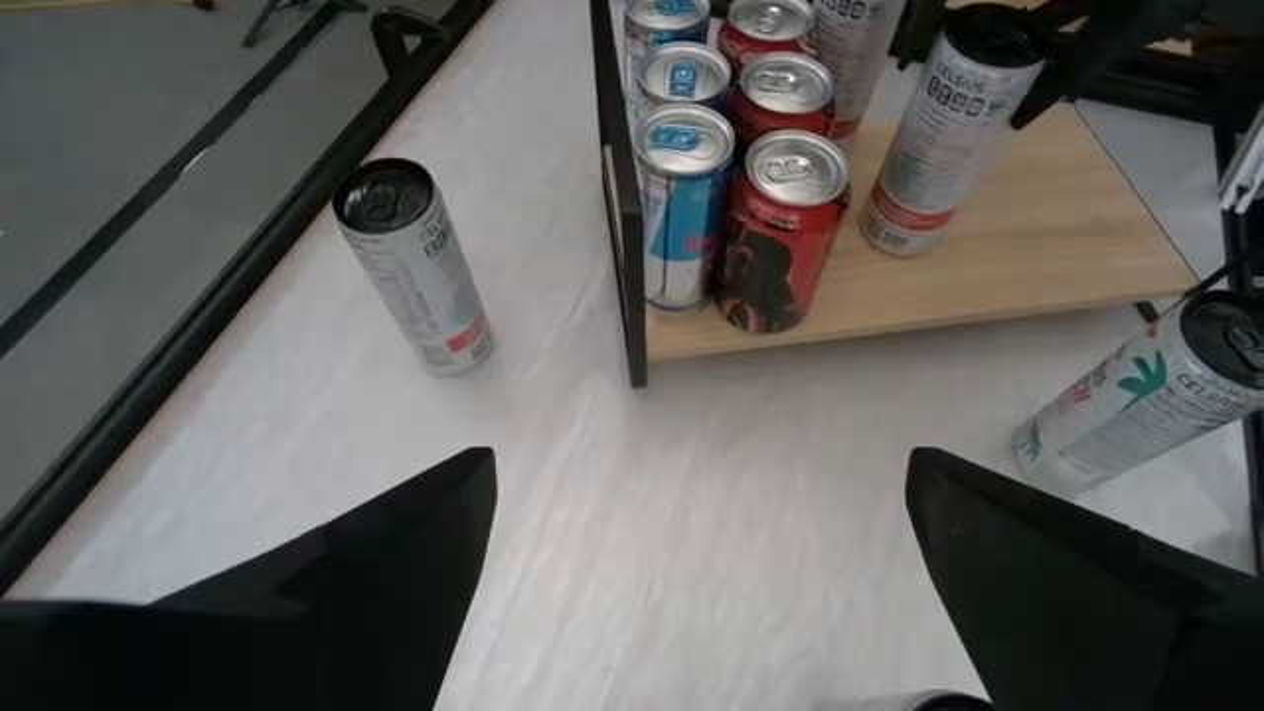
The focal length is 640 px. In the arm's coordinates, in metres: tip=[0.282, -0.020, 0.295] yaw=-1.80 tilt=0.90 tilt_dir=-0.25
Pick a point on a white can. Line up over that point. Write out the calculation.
White can: pixel (1174, 386)
Spot straight below the gripper: (643, 670)
Error right in the image ≈ 0.250 m
Error up in the image ≈ 0.109 m
Image right, in the arm's axes = (cos(yaw), sin(yaw)) = (cos(-1.80), sin(-1.80)) = (-0.227, -0.974)
Image up, in the arm's axes = (-sin(yaw), cos(yaw)) = (0.974, -0.227)
Move = error right × image right + error up × image up = 0.250 × (-0.227, -0.974) + 0.109 × (0.974, -0.227) = (0.049, -0.268) m
Target = tip + move = (0.282, -0.020) + (0.049, -0.268) = (0.331, -0.288) m
Length of the move = √(0.049² + (-0.268)²) = 0.272 m
Already lined up (within 0.02 m)? 0.272 ≥ 0.02, so no
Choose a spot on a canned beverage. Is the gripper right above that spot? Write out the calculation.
Canned beverage: pixel (388, 200)
Spot straight below the gripper: (643, 670)
Error right in the image ≈ -0.140 m
Error up in the image ≈ 0.208 m
Image right, in the arm's axes = (cos(yaw), sin(yaw)) = (cos(-1.80), sin(-1.80)) = (-0.227, -0.974)
Image up, in the arm's axes = (-sin(yaw), cos(yaw)) = (0.974, -0.227)
Move = error right × image right + error up × image up = -0.140 × (-0.227, -0.974) + 0.208 × (0.974, -0.227) = (0.234, 0.089) m
Target = tip + move = (0.282, -0.020) + (0.234, 0.089) = (0.516, 0.069) m
Length of the move = √(0.234² + 0.089²) = 0.250 m
Lined up (within 0.02 m)? 0.250 ≥ 0.02, so no
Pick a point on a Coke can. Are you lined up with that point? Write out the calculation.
Coke can: pixel (765, 36)
Spot straight below the gripper: (643, 670)
Error right in the image ≈ 0.070 m
Error up in the image ≈ 0.330 m
Image right, in the arm's axes = (cos(yaw), sin(yaw)) = (cos(-1.80), sin(-1.80)) = (-0.227, -0.974)
Image up, in the arm's axes = (-sin(yaw), cos(yaw)) = (0.974, -0.227)
Move = error right × image right + error up × image up = 0.070 × (-0.227, -0.974) + 0.330 × (0.974, -0.227) = (0.306, -0.143) m
Target = tip + move = (0.282, -0.020) + (0.306, -0.143) = (0.588, -0.163) m
Length of the move = √(0.306² + (-0.143)²) = 0.338 m
Lined up (within 0.02 m)? 0.338 ≥ 0.02, so no
